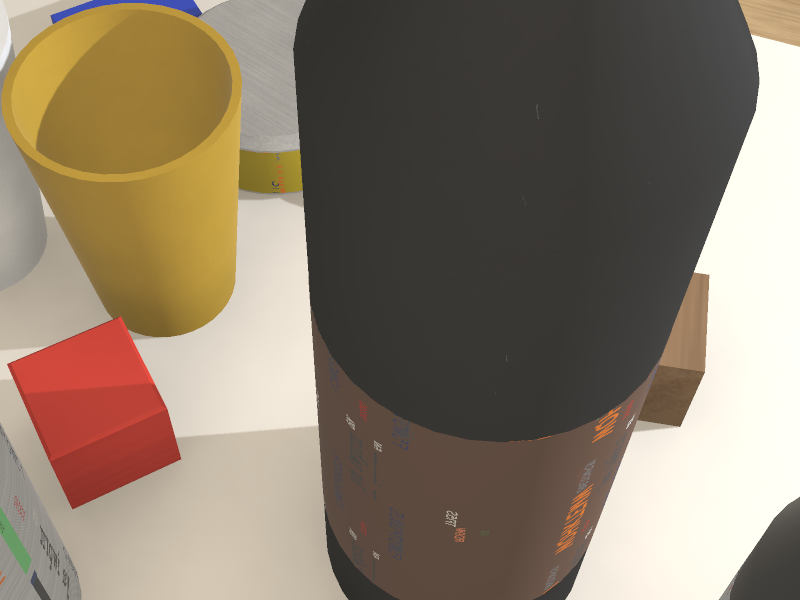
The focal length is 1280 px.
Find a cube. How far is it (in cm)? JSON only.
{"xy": [96, 411], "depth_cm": 41.5}
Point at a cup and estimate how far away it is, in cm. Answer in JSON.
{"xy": [132, 120], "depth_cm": 45.6}
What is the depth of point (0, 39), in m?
0.41
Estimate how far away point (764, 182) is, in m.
0.52
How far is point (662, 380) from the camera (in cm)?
43.7
